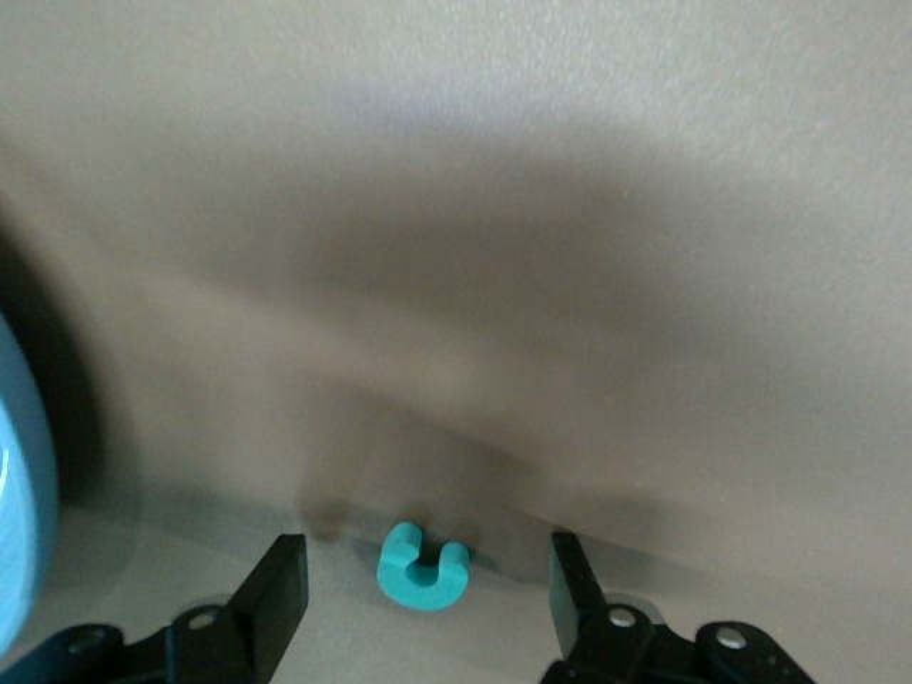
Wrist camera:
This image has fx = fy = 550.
How much should the claw move across and up or down to aim at the blue plate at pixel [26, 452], in metres? left 0.08 m, up 0.04 m
Camera-to-blue plate range, in metres? about 0.12 m
